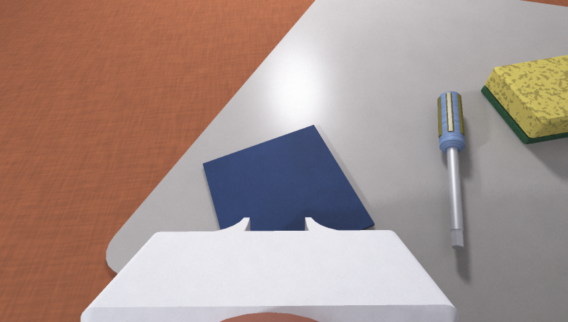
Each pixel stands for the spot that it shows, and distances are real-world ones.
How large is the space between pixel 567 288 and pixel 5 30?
599 millimetres

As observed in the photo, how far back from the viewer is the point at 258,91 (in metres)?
0.27

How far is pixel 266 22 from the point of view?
13.26 inches

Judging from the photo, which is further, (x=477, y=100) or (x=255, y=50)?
(x=255, y=50)

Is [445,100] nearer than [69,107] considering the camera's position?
Yes

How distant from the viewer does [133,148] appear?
0.797ft

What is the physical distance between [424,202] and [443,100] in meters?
0.08

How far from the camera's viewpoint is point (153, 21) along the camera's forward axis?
0.36 m

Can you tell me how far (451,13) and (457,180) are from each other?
8.71 inches

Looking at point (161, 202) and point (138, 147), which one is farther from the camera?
point (138, 147)

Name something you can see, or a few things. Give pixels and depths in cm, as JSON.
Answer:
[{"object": "screwdriver", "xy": [452, 147], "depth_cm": 20.1}, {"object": "tile", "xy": [285, 186], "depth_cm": 20.4}]

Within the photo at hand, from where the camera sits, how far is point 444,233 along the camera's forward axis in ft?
0.59

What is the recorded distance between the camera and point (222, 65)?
11.71 inches

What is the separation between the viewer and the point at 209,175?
214 mm

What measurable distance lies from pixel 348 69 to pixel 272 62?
7.3 cm

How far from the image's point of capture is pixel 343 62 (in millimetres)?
280

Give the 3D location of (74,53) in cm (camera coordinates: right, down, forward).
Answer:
(-23.6, -12.1, 33.3)

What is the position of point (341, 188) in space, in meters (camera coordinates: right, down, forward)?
(0.039, 0.019, 0.199)
